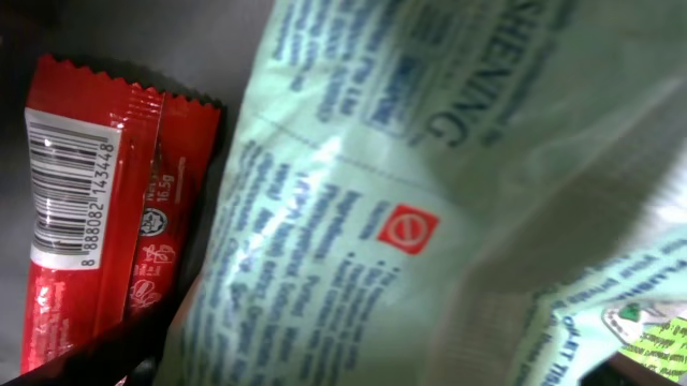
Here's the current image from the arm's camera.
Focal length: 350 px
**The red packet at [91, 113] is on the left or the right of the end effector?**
left

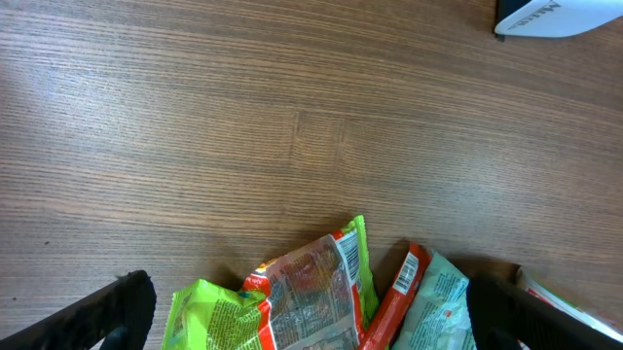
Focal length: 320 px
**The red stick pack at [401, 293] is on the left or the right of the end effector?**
right

